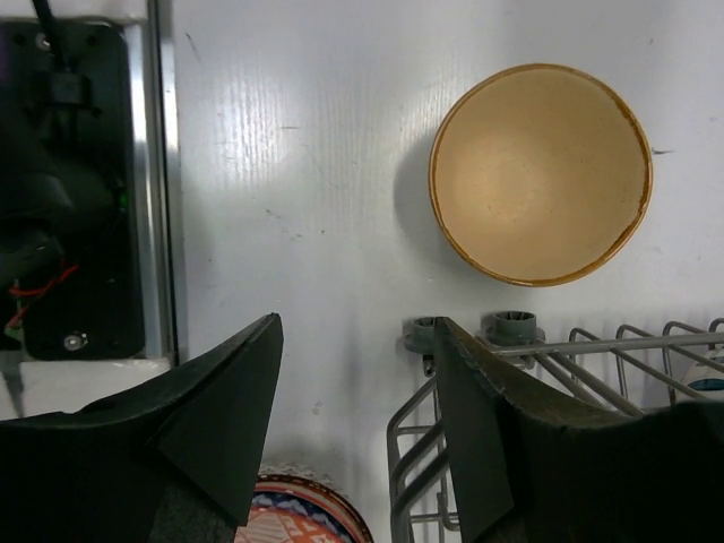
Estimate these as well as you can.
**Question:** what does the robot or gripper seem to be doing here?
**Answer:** it looks like it's handling dishes, perhaps moving them to or from a wire rack.

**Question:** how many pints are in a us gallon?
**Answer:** there are 8 pints in a us gallon.

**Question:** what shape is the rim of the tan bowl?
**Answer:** the rim is round, like a circle.

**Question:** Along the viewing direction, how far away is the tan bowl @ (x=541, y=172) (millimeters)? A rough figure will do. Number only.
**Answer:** 272

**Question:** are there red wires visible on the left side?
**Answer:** yes, there are some thin red wires over on the left.

